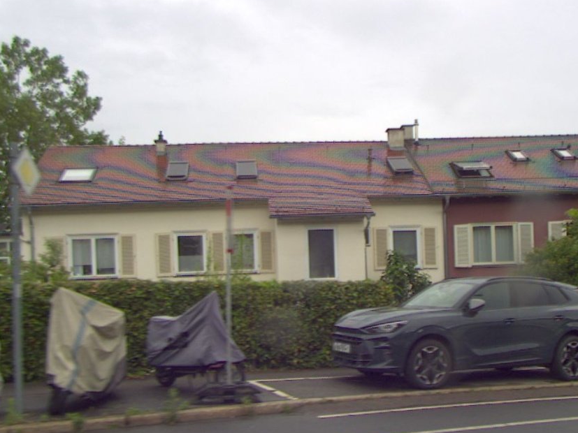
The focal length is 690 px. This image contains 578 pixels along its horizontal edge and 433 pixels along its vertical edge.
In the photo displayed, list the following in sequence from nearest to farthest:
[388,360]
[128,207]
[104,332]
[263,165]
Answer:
[104,332] < [388,360] < [128,207] < [263,165]

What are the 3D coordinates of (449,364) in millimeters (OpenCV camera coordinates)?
(2314, 2042, 9714)

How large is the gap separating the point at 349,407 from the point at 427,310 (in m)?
2.11

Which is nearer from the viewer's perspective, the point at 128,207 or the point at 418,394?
the point at 418,394

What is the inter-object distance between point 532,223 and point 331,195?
7.38 metres

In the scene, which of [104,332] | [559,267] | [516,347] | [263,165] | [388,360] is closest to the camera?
[104,332]

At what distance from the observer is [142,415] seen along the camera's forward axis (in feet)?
25.1

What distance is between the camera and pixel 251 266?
23.8 m

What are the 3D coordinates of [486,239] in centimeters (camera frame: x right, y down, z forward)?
(703, 78, 2437)

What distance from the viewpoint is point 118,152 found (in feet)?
90.3

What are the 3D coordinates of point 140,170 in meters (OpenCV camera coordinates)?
(-5.52, -1.63, 25.99)

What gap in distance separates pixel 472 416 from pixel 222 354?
10.9 feet

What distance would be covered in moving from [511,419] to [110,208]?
1837 centimetres

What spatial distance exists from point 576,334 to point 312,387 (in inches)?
181

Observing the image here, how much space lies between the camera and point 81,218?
23.5 meters

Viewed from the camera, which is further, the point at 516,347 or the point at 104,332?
the point at 516,347

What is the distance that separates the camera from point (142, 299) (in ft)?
37.7

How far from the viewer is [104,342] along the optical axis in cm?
825

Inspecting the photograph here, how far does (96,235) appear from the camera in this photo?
23538 millimetres

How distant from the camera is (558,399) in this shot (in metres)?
9.01

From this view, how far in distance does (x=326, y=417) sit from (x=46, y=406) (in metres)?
3.19

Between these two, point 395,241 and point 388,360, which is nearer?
point 388,360

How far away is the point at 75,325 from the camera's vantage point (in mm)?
8031
